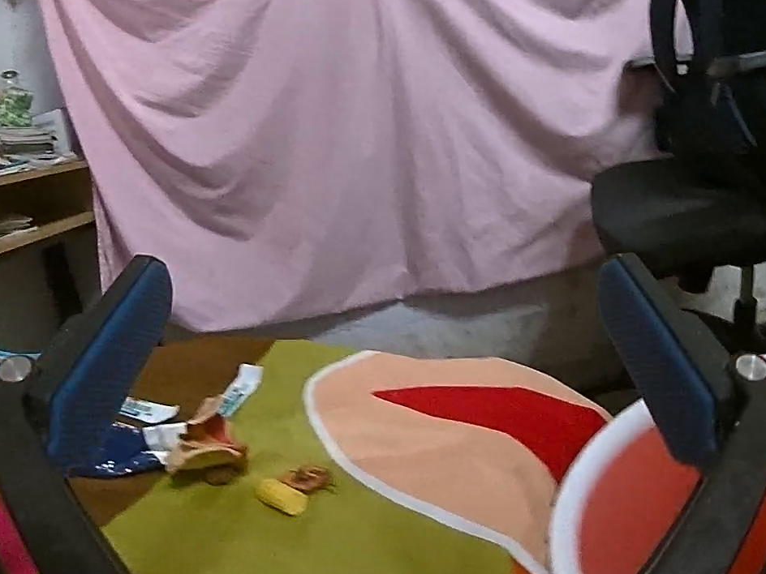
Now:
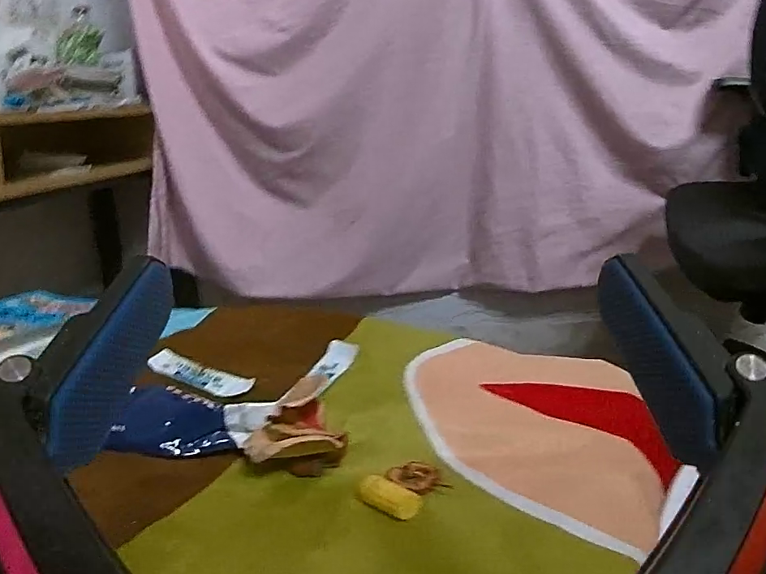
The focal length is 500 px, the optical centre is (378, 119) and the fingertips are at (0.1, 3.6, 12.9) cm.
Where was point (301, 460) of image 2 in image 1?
[212, 470]
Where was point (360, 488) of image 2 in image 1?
[257, 490]
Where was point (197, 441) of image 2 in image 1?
[128, 461]
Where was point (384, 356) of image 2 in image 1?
[289, 374]
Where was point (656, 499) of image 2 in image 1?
[543, 489]
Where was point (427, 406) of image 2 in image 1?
[322, 415]
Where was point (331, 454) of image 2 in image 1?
[235, 463]
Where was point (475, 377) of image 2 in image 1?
[370, 385]
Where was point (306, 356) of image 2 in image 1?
[224, 381]
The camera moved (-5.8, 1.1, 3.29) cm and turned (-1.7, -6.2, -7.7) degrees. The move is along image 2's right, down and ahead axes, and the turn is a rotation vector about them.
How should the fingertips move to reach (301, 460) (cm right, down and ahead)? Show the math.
In image 1: (212, 470)
Lens distortion: too large to triangulate
Depth ≈ 20.6 cm
Right of the camera ≈ -3.8 cm
Down from the camera ≈ 17.1 cm
Offset = (right, down, depth) − fingertips = (-3.8, 17.1, 20.6) − (0.1, 3.6, 12.9) = (-3.9, 13.5, 7.7) cm
Would closing now pinch that exact spot? no
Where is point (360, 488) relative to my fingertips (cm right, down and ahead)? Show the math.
In image 1: (257, 490)
Lens distortion: too large to triangulate
Depth ≈ 18.5 cm
Right of the camera ≈ -0.8 cm
Down from the camera ≈ 17.1 cm
Offset = (right, down, depth) − fingertips = (-0.8, 17.1, 18.5) − (0.1, 3.6, 12.9) = (-0.9, 13.5, 5.6) cm
Would closing now pinch that exact spot? no
